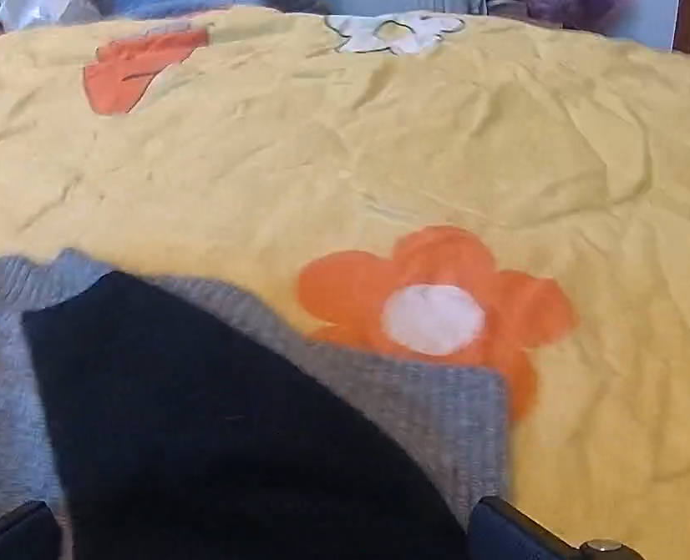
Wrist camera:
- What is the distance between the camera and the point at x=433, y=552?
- Approximately 11.2 centimeters.
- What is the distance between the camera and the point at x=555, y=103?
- Approximately 32.4 centimeters.
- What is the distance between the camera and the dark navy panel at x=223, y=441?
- Approximately 14.0 centimeters.
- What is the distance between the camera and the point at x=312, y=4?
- Approximately 72.9 centimeters.
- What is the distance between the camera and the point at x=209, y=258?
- Approximately 23.1 centimeters.
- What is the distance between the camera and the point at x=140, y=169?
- Approximately 29.1 centimeters.
